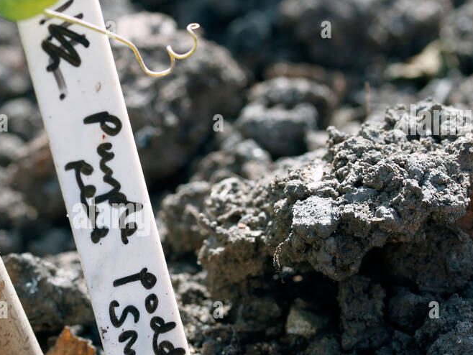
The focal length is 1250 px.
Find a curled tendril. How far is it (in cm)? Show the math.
Position in the image: (131, 46)
Opposite edges: (43, 12), (187, 57)
Span in the image = √((187 − 43)² + (57 − 12)²) = 151 px
Actual span ≈ 3.0 cm
Distance = focal length × actual span / span in the image = 1250 × 3.0 / 151 = 24.8 cm
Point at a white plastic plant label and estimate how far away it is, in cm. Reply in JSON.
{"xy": [111, 222], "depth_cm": 26.1}
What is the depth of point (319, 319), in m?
0.285
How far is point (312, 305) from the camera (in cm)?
28.8
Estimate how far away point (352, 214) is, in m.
0.261
